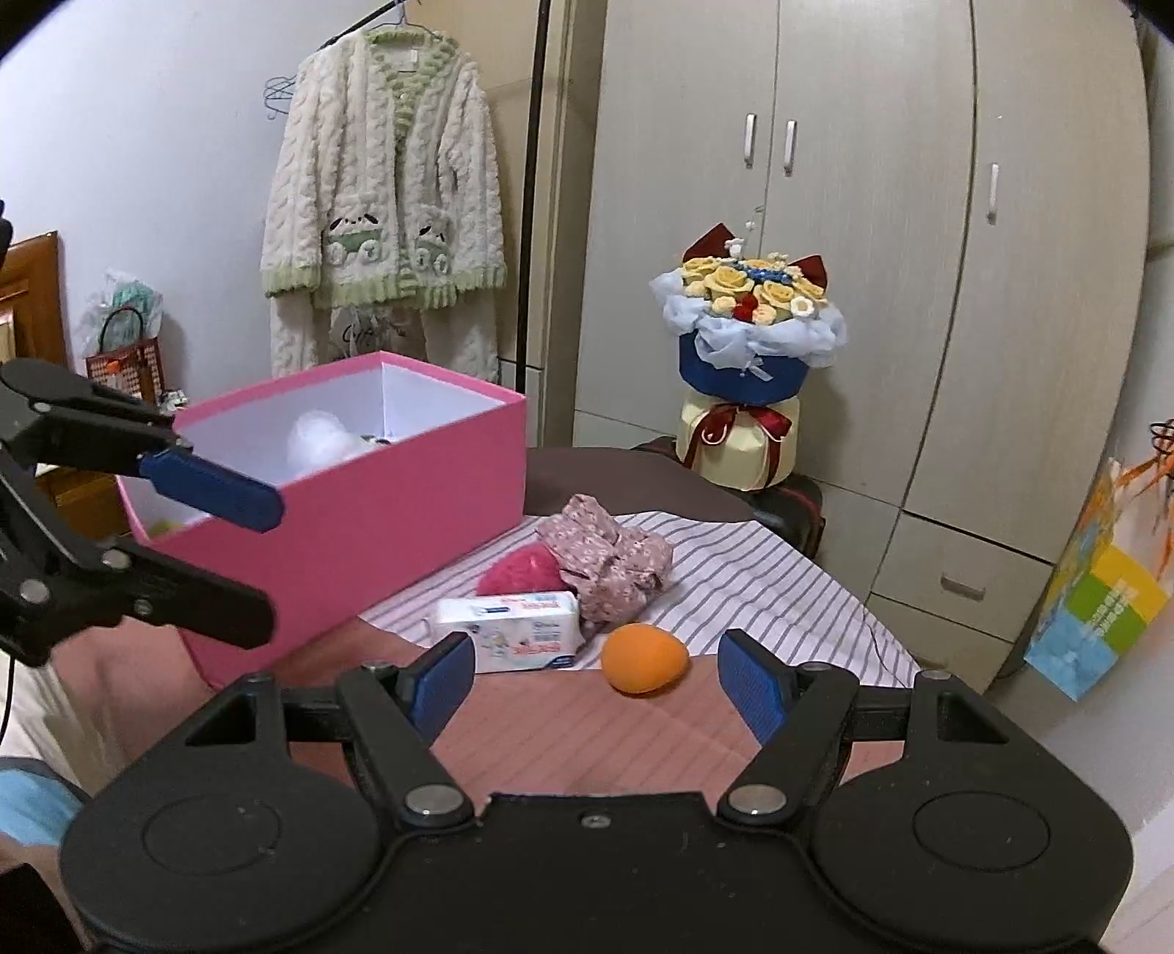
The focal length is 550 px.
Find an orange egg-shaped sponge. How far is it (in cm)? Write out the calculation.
Position in the image: (642, 657)
Endpoints: (601, 658), (688, 658)
Size in pixels = 688 − 601 = 87 px
Real size ≈ 5.0 cm
Distance = focal length × real size ÷ size in pixels = 550 × 5.0 ÷ 87 = 31.6 cm
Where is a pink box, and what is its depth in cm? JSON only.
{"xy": [368, 525], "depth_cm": 32.0}
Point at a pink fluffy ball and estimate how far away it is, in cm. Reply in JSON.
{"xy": [532, 568], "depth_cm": 32.3}
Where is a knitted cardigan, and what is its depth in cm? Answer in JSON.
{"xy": [385, 200], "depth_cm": 92.2}
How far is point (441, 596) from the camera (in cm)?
36.3
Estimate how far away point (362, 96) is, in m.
0.782
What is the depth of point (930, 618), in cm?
92.7
